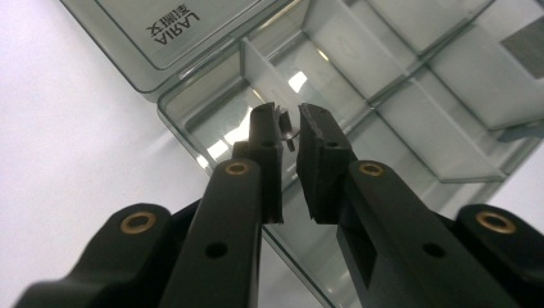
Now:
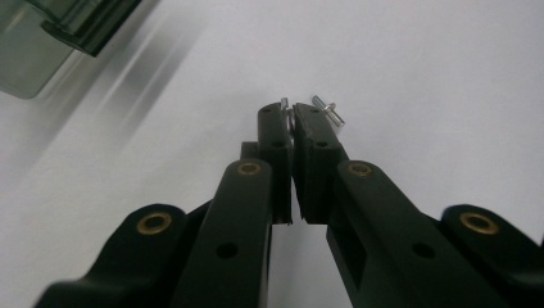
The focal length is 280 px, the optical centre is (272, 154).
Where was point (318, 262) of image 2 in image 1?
out of view
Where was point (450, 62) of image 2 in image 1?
out of view
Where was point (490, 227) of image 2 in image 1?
on the gripper
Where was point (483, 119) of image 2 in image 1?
out of view
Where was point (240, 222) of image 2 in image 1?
on the gripper
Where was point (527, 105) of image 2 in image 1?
out of view
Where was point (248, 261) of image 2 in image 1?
on the gripper
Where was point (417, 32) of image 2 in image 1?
out of view
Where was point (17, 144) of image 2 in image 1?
out of view
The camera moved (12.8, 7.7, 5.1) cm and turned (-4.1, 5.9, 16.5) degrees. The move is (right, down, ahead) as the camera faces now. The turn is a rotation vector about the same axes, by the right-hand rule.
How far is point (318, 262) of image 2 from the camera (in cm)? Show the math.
Same point in image 1: out of view, so can't triangulate
Depth ≈ 12.0 cm
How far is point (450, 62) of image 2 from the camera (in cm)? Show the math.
Same point in image 1: out of view, so can't triangulate
Depth ≈ 14.4 cm
